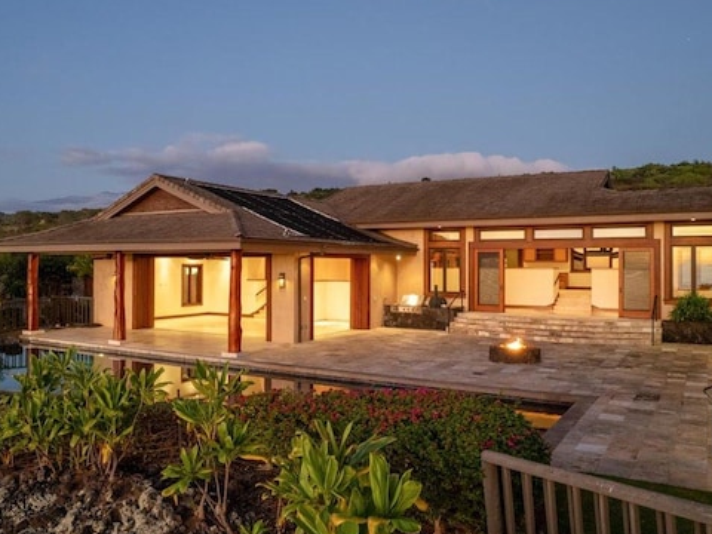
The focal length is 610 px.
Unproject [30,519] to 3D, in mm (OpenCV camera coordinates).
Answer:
(-2233, 1734, 4200)

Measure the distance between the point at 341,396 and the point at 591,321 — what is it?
13.3 meters

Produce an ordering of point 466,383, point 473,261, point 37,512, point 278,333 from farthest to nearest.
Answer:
point 473,261 → point 278,333 → point 466,383 → point 37,512

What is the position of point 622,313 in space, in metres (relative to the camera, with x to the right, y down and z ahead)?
(7.67, 1.34, 17.83)

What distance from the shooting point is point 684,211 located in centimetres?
1639

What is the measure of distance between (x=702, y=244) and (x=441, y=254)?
741 cm

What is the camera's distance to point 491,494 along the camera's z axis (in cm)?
342

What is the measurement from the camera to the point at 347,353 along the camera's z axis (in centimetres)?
1409

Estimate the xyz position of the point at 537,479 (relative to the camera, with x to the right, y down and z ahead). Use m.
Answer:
(1.33, 1.55, 4.53)

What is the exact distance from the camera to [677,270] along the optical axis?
17.4 metres

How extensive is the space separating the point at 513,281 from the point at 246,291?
9.41 meters

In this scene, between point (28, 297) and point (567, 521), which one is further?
point (28, 297)

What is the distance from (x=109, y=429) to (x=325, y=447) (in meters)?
2.33

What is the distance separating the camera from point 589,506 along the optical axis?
5.17 metres

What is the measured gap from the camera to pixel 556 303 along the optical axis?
1990 centimetres

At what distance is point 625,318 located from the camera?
17.6 meters

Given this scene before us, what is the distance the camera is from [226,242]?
13547 mm

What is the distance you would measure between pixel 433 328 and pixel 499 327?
196 centimetres

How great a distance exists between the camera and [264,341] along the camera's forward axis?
16.2 metres

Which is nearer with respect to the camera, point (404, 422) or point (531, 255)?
point (404, 422)

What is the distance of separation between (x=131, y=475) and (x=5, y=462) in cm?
122

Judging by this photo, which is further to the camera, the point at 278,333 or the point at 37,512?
the point at 278,333

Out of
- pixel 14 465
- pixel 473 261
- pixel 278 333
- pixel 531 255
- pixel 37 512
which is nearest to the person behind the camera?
pixel 37 512
